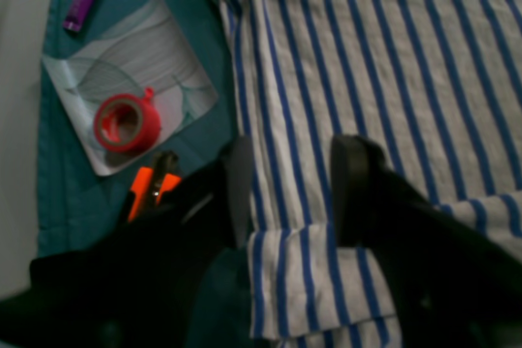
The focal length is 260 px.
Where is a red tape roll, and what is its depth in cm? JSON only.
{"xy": [126, 123], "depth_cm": 22.2}
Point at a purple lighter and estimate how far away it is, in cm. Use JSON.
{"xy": [70, 24], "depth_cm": 23.4}
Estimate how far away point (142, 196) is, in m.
0.197
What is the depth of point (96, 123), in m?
0.209
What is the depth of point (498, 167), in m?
0.170
